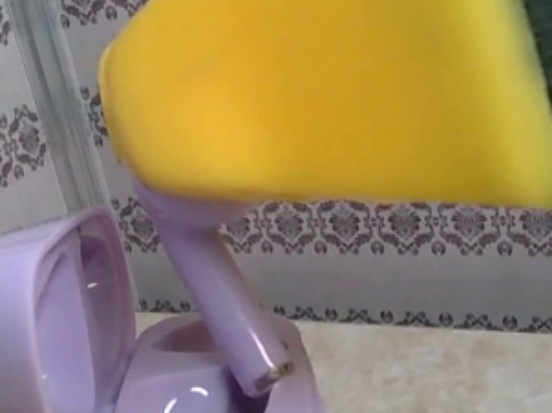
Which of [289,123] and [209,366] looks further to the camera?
[209,366]

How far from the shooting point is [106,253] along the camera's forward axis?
88mm

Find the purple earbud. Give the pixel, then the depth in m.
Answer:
(212,296), 0.076 m

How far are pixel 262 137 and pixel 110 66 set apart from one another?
19mm

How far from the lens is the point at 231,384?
79mm

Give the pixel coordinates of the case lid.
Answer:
(24, 333)

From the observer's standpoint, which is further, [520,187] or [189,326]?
[189,326]

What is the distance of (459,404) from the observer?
21.93 inches

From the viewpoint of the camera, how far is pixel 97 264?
86 mm

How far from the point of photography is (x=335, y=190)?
0.061 m

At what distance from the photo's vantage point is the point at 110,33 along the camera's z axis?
729mm

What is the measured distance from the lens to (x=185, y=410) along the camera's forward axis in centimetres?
7.4

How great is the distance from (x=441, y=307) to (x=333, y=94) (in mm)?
692

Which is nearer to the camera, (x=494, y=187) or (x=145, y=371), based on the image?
(x=494, y=187)

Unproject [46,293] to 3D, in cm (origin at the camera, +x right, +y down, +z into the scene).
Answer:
(-2.4, 0.9, 7.4)

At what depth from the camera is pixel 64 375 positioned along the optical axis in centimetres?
7.4

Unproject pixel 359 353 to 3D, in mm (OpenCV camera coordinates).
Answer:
(72, 129, 640)

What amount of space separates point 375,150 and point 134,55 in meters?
0.025
